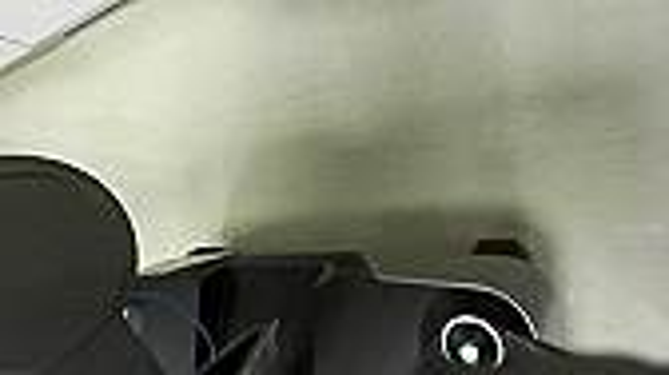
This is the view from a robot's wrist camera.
Q: Which of these two is further from the camera: the surface at <161, 129>, the surface at <248, 137>?
a: the surface at <248, 137>
b: the surface at <161, 129>
A: b
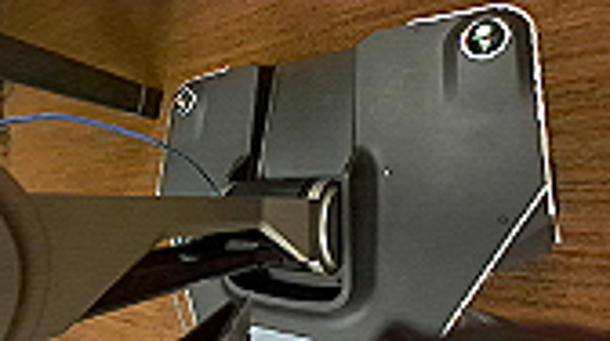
Q: Which of these two is further from the camera: the surface at <274, 92>, the surface at <481, 172>?
a: the surface at <274, 92>
b: the surface at <481, 172>
A: a
